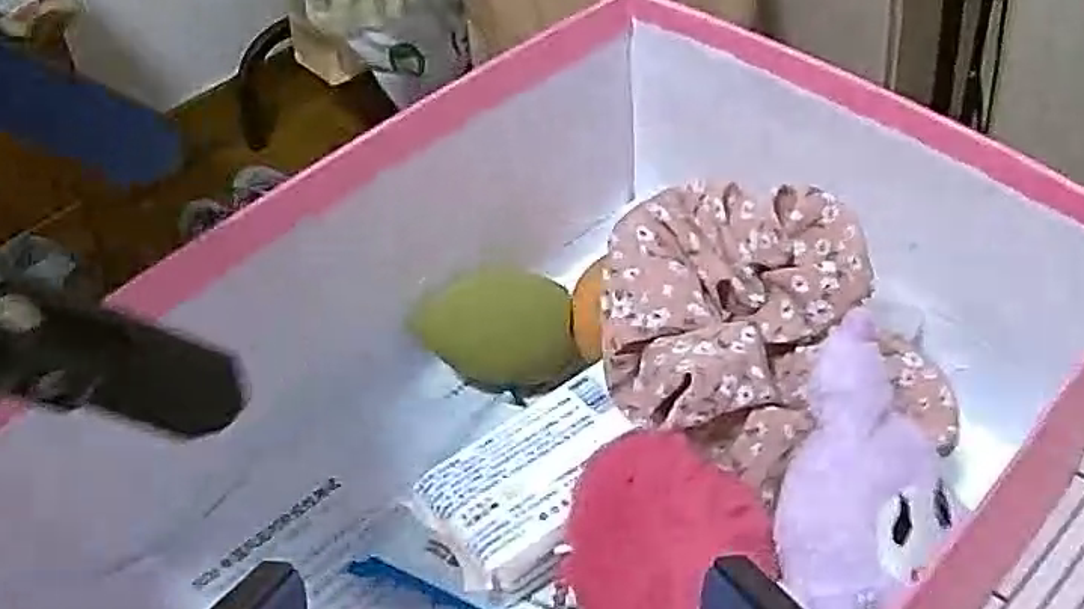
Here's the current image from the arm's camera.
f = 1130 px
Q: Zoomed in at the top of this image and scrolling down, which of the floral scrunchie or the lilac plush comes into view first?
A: The floral scrunchie
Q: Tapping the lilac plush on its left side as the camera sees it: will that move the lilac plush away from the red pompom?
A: Yes
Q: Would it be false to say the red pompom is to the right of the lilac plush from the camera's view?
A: Yes
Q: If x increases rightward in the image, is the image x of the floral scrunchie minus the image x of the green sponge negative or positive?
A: Positive
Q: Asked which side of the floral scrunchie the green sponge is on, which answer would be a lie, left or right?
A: Right
